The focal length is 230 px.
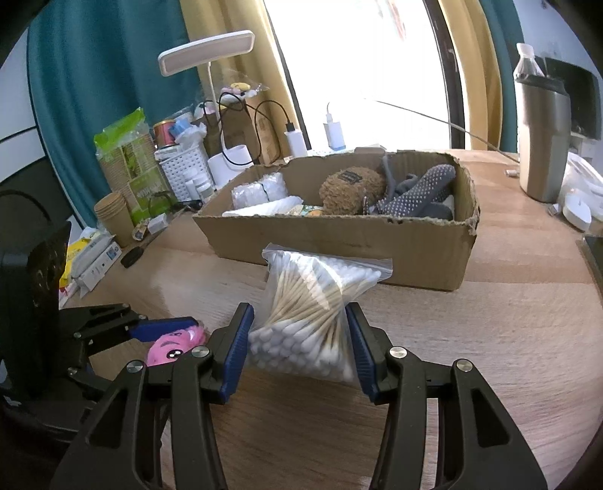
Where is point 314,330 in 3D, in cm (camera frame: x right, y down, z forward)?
(0.7, 3.8, 10.0)

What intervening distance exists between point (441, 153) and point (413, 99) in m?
1.143

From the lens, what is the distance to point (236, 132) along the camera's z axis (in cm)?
47.0

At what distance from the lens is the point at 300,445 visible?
3.92 inches

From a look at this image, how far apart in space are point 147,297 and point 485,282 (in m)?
0.372

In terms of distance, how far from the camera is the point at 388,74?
0.910 metres

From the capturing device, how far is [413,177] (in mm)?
191

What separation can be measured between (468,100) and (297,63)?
3.042 ft

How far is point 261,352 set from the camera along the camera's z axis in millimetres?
105

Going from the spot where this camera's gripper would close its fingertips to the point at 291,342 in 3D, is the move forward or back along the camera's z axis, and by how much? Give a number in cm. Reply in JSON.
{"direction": "back", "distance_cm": 3.3}

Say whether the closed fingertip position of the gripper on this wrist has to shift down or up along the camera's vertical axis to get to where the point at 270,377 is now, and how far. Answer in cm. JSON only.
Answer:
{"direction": "down", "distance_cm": 5.4}

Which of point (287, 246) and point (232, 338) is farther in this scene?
point (287, 246)

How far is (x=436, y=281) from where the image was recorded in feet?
0.485

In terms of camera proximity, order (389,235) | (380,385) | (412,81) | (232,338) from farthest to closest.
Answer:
(412,81), (389,235), (232,338), (380,385)

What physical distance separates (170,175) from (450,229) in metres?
0.513

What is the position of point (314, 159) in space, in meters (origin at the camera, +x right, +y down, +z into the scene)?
(0.019, -0.104, 0.263)

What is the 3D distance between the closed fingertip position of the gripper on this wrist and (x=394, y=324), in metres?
0.073

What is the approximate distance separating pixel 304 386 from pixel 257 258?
138 millimetres

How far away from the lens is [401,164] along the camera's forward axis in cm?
21.7

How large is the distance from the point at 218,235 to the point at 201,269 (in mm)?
65

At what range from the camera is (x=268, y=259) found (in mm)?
149

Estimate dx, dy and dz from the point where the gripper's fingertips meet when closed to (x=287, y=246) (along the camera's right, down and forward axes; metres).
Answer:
(-0.010, -0.037, 0.062)

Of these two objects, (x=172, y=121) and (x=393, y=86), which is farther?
(x=393, y=86)

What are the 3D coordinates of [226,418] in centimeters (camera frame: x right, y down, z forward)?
(-4.9, 11.8, 12.3)

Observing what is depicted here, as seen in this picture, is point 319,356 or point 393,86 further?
point 393,86

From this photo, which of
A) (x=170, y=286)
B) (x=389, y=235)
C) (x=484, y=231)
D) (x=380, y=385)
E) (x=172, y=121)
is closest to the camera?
(x=380, y=385)

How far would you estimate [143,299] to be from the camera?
25.7 centimetres
